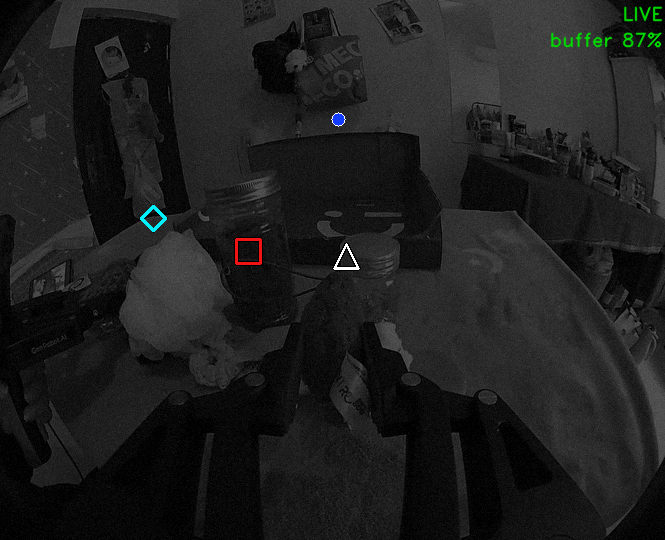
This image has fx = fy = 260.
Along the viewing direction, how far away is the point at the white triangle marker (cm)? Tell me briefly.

About 16.5 centimetres.

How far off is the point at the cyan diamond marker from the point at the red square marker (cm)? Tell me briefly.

Best guess: 66.1 centimetres.

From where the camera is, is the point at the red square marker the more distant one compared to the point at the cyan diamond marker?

no

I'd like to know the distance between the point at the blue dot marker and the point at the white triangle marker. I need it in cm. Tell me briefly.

Straight line: 129.7 centimetres.

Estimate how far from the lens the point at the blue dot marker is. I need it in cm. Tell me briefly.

I'd estimate 120.8 centimetres.

